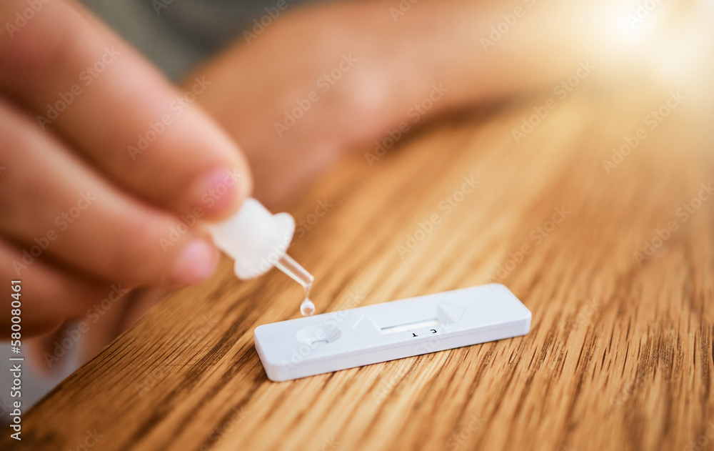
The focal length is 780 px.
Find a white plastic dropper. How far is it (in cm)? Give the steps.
Position in the image: (260, 245)
Endpoints: (229, 218), (313, 304)
Size in the image = √((313 − 229)² + (304 − 218)²) = 120 px
Real size ≈ 2.9 cm
Distance from the camera = focal length × real size / size in the image = 780 × 2.9 / 120 = 18.9 cm
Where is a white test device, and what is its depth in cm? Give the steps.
Position in the image: (389, 331)
Endpoints: (258, 354), (524, 307)
Size in the image = √((524 − 258)² + (354 − 307)²) = 270 px
Real size ≈ 6.6 cm
Distance from the camera = focal length × real size / size in the image = 780 × 6.6 / 270 = 19.1 cm
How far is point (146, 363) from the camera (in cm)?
18.4
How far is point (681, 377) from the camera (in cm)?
18.0
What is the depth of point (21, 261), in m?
0.210
